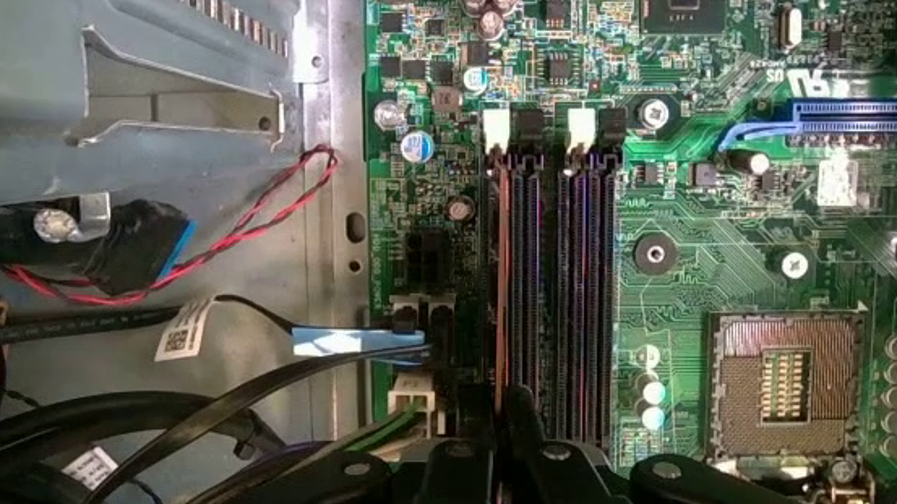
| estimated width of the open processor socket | 41 mm |
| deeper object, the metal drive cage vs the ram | the ram |
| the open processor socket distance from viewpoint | 183 mm |
